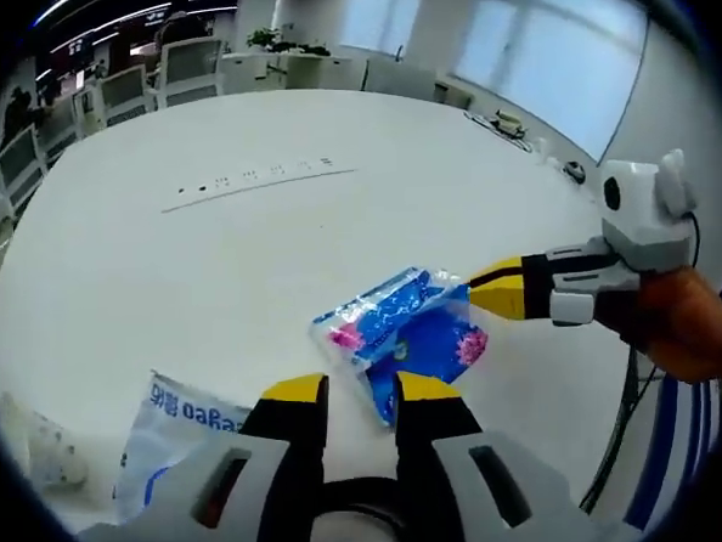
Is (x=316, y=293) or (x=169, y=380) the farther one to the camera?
(x=316, y=293)

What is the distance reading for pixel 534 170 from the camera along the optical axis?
2.425 feet

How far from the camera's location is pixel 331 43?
2821 mm

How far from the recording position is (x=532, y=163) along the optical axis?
2.686 feet

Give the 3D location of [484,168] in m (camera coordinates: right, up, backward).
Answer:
(0.309, 0.255, -0.552)

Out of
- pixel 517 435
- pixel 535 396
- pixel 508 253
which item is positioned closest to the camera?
pixel 517 435

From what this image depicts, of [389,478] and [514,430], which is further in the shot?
[514,430]

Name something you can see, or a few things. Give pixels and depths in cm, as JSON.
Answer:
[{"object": "white table", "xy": [244, 235], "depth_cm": 25.3}]

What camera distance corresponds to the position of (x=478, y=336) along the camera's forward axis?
0.728 feet

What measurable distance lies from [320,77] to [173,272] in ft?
10.497

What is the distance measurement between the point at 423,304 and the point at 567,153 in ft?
7.535

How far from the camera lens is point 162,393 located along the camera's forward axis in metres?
0.122

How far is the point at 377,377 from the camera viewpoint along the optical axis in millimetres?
180

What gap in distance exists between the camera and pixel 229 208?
274mm

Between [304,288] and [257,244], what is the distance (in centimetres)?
7.3

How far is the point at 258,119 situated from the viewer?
47.6 centimetres

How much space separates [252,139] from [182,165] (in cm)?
14.5

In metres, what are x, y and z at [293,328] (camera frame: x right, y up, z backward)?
(-0.055, -0.047, -0.201)
